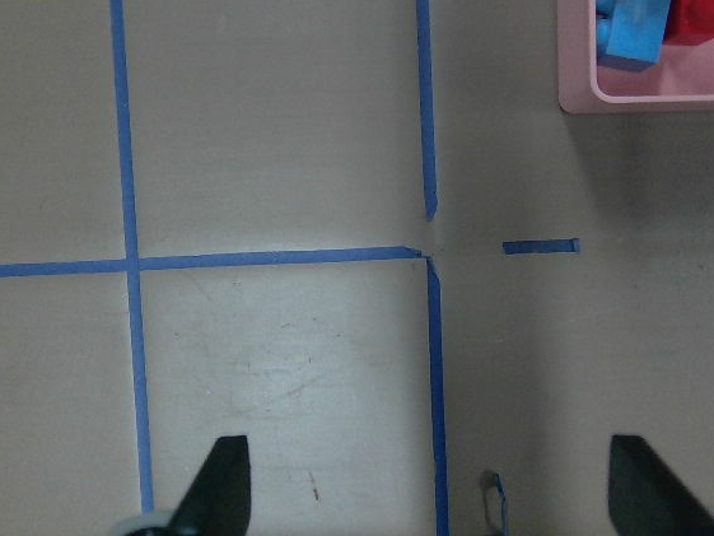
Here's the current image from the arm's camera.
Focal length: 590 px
Sideways distance, fingertips to the blue block in cm?
=> 16.1 cm to the right
What's the camera's distance to the blue block in cm?
=> roughly 42.5 cm
